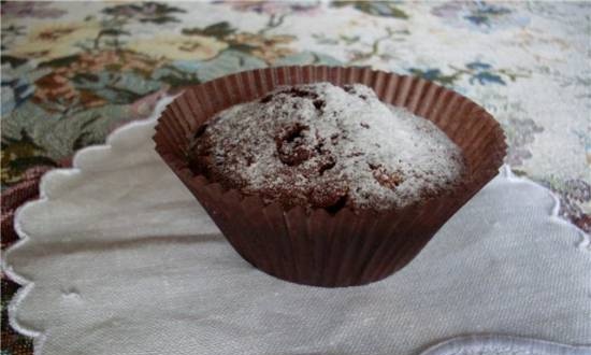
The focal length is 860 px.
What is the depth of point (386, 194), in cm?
17.7
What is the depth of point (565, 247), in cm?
19.4
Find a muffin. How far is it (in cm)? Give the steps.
Location: (328, 166)
Opposite edges: (163, 159), (495, 172)
Size in pixels = sqrt((495 - 163)^2 + (172 - 159)^2) = 332 px
Actual size: about 7.2 cm
Depth = focal length * actual size / size in pixels = 860 * 7.2 / 332 = 18.7 cm
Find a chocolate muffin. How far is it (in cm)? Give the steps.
Location: (326, 150)
Opposite edges: (192, 141), (461, 158)
Size in pixels = sqrt((461 - 192)^2 + (158 - 141)^2) = 270 px
Actual size: about 5.8 cm
Depth = focal length * actual size / size in pixels = 860 * 5.8 / 270 = 18.5 cm
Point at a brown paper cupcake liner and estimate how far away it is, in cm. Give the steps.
Location: (347, 227)
Opposite edges: (167, 162), (489, 179)
Size in pixels = sqrt((489 - 167)^2 + (179 - 162)^2) = 322 px
Actual size: about 6.9 cm
Depth = focal length * actual size / size in pixels = 860 * 6.9 / 322 = 18.4 cm
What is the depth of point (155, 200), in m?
0.21
